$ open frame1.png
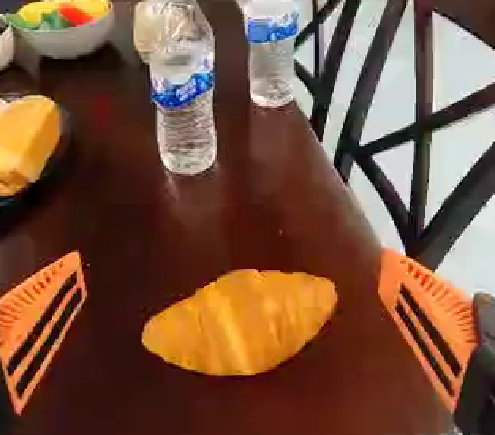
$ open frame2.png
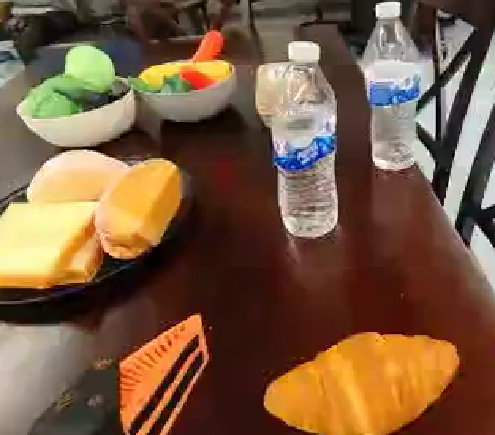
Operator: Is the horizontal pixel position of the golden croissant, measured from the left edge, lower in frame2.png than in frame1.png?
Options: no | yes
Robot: no
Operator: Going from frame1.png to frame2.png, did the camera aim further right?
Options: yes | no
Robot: no
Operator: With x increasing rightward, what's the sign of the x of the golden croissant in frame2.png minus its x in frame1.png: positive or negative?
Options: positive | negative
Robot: positive
